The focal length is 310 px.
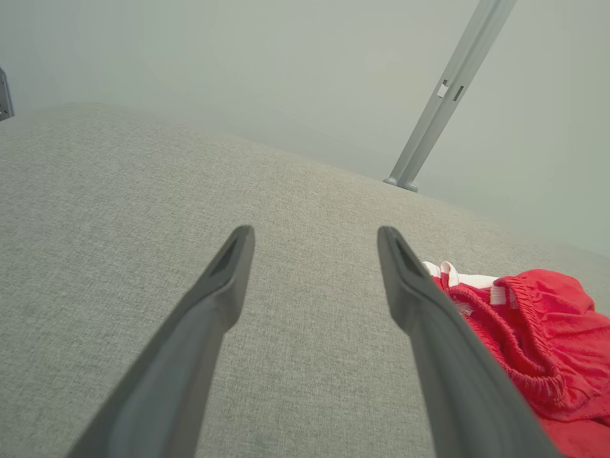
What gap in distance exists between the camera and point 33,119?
1.026 feet

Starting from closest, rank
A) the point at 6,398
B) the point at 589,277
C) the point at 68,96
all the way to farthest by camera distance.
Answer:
1. the point at 6,398
2. the point at 589,277
3. the point at 68,96

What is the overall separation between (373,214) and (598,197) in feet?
2.655

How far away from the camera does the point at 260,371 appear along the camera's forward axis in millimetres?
190

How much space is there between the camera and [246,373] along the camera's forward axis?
187 mm

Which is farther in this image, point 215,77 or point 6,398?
point 215,77

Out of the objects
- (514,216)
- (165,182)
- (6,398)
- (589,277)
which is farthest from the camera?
(514,216)

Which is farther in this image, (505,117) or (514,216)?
(514,216)

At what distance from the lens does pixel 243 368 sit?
18.8 centimetres

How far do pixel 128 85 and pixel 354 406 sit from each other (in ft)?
2.328

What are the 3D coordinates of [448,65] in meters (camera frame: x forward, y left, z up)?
(0.588, -0.282, 0.320)

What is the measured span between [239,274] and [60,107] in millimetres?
399

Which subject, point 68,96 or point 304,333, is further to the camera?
point 68,96

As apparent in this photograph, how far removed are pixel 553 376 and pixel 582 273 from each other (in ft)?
1.031

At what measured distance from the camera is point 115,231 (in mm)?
231

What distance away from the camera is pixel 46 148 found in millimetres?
281

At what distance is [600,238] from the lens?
0.863m

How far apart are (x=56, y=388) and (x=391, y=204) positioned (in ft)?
1.164

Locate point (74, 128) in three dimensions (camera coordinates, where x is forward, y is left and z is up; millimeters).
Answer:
(321, 246, 108)

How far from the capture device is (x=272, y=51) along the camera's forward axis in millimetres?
577

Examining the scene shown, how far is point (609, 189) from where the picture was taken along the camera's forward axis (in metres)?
0.761

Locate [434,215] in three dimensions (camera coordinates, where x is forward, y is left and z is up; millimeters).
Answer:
(408, -172, 18)

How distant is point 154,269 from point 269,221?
109 millimetres
